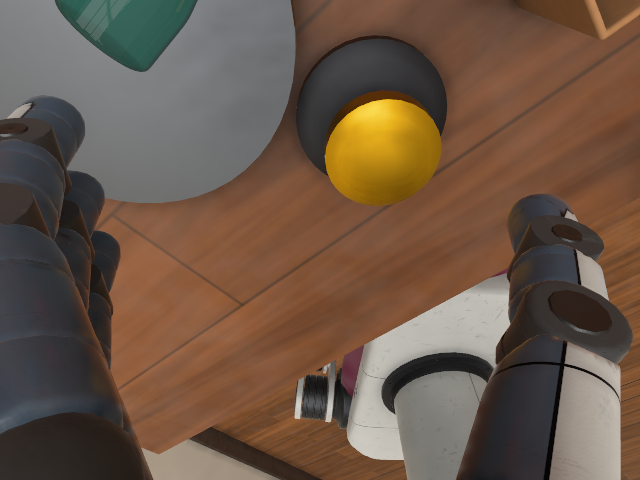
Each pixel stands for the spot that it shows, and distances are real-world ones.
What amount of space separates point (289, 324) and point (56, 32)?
25.3 centimetres

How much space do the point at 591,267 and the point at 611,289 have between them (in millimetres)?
1562

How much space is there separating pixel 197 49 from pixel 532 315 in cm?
18.4

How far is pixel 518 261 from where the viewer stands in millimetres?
114

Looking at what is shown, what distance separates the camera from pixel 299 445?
1.976 meters

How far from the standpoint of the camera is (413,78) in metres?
0.213

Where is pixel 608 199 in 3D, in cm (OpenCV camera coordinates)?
(19.8, -2.8, 28.0)

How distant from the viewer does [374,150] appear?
0.190 m

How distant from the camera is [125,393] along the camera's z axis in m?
0.409

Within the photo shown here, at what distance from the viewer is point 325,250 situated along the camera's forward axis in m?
0.301

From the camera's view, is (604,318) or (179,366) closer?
(604,318)

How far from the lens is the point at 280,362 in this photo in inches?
15.10

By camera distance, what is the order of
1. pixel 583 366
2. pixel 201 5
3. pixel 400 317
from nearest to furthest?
pixel 583 366 < pixel 201 5 < pixel 400 317

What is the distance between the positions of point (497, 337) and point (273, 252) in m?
0.467

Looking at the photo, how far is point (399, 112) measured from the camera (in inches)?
7.10

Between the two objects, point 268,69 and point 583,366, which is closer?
point 583,366

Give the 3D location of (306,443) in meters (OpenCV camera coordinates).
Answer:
(-0.065, 0.981, 1.966)

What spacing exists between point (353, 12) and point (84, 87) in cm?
14.0

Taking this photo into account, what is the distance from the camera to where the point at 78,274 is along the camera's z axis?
96 mm

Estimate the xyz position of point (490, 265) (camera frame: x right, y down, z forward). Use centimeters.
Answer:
(13.1, 2.0, 31.5)

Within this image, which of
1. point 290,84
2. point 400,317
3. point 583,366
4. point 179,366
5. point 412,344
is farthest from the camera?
point 412,344

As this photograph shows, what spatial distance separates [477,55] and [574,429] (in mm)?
207

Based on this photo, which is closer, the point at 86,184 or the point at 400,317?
the point at 86,184
